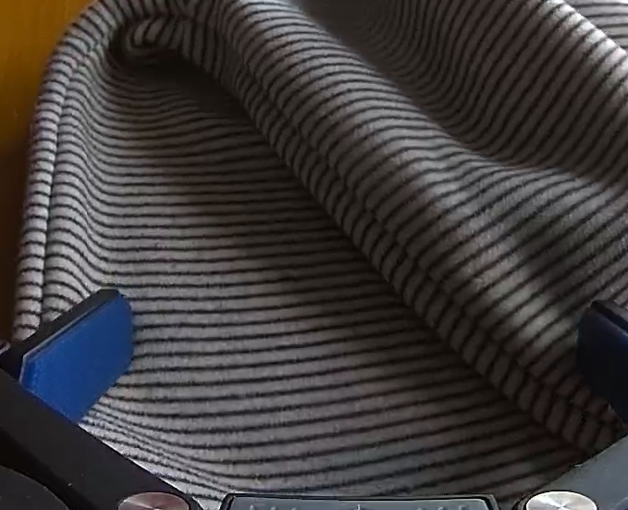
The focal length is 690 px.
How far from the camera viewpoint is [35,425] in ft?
0.26

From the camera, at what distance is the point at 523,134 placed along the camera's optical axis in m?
0.17

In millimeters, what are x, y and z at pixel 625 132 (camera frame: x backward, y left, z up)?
(-166, -81, 30)

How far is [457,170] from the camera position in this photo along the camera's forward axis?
0.17 meters

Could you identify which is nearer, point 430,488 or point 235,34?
point 430,488

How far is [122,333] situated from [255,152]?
0.250 feet

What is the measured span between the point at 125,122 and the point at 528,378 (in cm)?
12.9

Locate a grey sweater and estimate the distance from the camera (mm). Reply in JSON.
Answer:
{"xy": [353, 123], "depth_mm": 173}

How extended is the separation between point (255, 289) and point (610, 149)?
0.10 metres

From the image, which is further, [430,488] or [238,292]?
[238,292]

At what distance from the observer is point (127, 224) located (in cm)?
17.0

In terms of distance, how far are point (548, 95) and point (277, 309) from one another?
0.298 feet

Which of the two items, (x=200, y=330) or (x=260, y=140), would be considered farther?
(x=260, y=140)

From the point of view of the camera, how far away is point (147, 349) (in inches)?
5.84

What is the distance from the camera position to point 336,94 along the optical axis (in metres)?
0.18

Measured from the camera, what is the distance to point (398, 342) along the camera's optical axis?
0.16m

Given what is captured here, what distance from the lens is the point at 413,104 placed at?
0.18m

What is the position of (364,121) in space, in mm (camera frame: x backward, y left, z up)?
(-172, -13, 33)
